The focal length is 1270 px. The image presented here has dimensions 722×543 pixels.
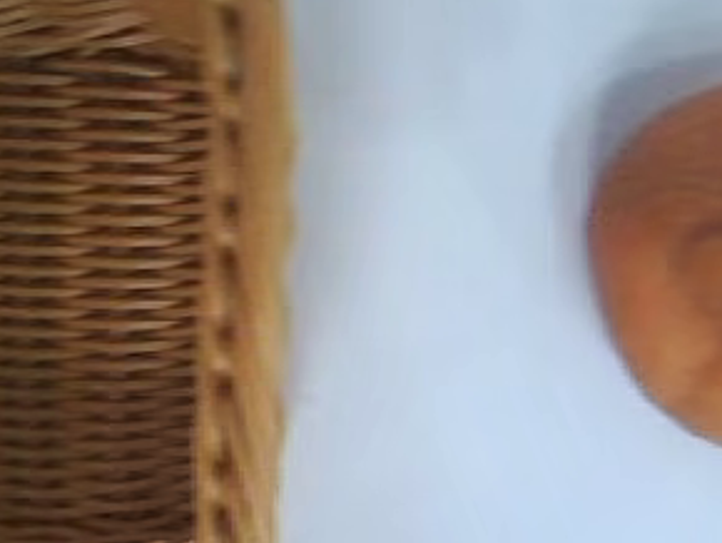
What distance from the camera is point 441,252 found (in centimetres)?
31.2

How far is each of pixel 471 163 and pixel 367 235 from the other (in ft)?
0.103

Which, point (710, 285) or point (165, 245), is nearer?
point (710, 285)

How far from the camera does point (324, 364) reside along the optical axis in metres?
0.319

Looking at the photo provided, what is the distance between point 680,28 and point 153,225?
0.446 feet

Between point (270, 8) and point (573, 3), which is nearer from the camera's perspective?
point (270, 8)

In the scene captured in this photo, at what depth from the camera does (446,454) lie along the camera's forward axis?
12.37 inches

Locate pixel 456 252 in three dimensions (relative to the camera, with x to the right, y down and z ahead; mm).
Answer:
(23, -5, 311)

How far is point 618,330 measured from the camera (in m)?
0.276

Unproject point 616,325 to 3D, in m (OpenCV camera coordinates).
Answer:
(0.056, 0.012, 0.276)

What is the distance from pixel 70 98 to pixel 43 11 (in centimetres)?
2.5

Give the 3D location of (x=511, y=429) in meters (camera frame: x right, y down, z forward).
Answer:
(0.037, 0.039, 0.311)

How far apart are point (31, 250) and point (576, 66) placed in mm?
142

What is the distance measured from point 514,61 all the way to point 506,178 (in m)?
0.028

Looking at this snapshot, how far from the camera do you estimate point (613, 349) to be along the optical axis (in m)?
0.305

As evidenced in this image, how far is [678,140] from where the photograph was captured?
273mm

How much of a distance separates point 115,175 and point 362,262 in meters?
0.064

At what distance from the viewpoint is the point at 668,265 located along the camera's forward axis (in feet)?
0.852

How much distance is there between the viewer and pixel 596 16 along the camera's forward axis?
302 millimetres

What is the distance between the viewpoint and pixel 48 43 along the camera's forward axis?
0.314m

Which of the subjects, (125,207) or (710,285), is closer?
(710,285)
